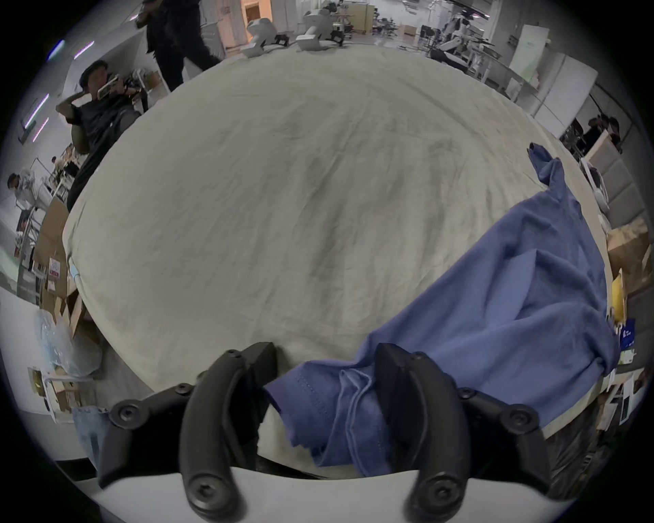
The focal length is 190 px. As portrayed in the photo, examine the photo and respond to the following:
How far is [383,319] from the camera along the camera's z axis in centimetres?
11.1

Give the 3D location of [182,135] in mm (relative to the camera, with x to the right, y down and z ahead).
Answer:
(-211, -186, 190)

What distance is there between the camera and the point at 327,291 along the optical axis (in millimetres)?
117

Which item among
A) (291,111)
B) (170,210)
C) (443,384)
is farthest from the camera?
(291,111)

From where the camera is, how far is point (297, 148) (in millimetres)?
161

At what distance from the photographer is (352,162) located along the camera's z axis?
15.2cm

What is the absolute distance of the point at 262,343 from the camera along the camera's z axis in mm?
118

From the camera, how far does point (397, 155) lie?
156mm

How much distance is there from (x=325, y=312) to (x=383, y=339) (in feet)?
0.162

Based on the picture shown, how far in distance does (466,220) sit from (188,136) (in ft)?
1.139

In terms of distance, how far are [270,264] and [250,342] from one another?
2.01 inches

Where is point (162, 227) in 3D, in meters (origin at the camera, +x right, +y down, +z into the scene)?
(-0.153, -0.033, 0.137)

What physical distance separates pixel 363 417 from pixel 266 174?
208mm

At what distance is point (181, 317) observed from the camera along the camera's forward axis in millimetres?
111

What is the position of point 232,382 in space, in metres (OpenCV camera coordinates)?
(-0.044, 0.057, 0.073)

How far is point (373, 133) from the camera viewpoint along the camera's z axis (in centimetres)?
16.8

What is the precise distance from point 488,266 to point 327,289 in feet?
0.512

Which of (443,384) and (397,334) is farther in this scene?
(397,334)

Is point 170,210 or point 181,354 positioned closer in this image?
point 181,354

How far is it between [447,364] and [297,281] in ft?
0.436

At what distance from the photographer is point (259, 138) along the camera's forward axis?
170mm

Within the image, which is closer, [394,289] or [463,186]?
[394,289]

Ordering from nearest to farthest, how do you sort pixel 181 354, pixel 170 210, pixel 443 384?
pixel 443 384 → pixel 181 354 → pixel 170 210
